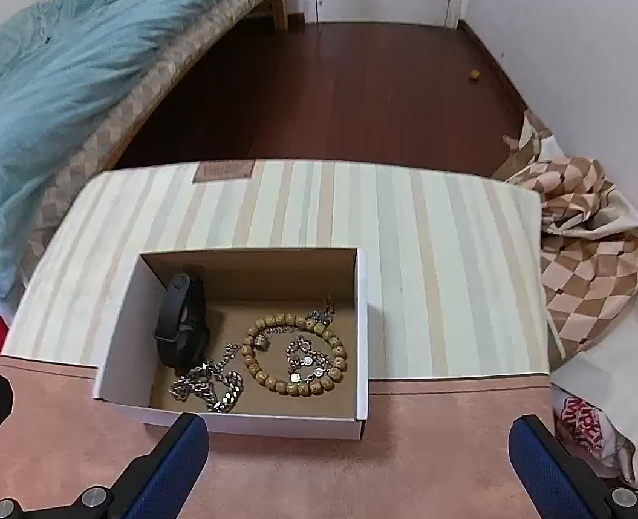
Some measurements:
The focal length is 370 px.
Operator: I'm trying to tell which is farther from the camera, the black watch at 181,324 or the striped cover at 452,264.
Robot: The striped cover
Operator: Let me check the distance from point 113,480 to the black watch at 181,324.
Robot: About 14.6 cm
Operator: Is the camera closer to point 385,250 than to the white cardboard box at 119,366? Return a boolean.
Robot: False
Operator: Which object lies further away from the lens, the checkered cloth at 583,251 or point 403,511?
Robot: The checkered cloth at 583,251
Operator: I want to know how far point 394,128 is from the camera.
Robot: About 121.5 cm
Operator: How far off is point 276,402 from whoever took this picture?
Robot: About 26.3 cm
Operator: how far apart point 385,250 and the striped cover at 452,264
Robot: About 6.3 cm
